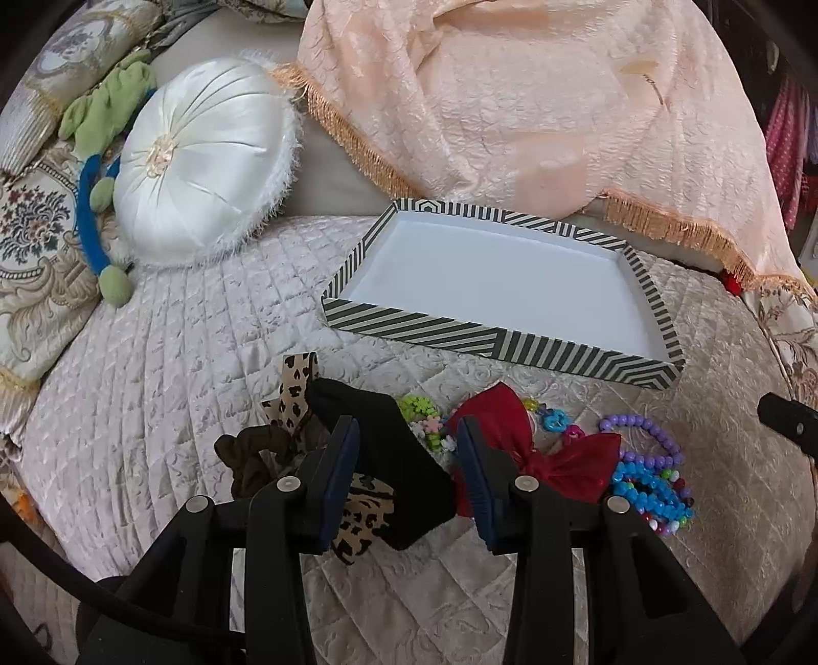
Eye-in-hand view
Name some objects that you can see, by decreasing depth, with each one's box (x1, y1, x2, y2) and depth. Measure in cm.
1. striped box lid: [322, 199, 685, 389], 23.7 cm
2. purple bead bracelet: [599, 414, 684, 470], 18.9 cm
3. brown scrunchie: [214, 424, 293, 499], 15.4 cm
4. red fabric bow: [446, 382, 621, 517], 15.1 cm
5. leopard print bow: [261, 352, 394, 565], 13.6 cm

